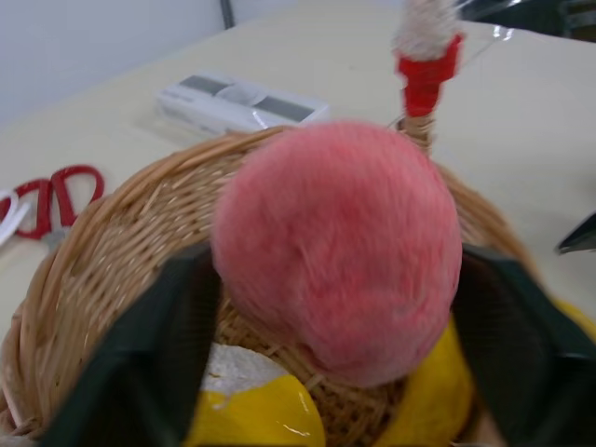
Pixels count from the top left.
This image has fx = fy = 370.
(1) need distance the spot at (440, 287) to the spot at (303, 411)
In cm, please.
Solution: Best guess: 10.5 cm.
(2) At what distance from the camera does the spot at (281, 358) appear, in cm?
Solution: I'd estimate 20.1 cm.
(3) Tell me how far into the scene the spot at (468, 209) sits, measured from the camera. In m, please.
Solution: Its depth is about 0.168 m.
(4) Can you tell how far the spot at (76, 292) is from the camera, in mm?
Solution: Somewhere near 159 mm.
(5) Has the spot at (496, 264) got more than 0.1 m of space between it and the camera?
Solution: No
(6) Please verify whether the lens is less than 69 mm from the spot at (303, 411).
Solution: No
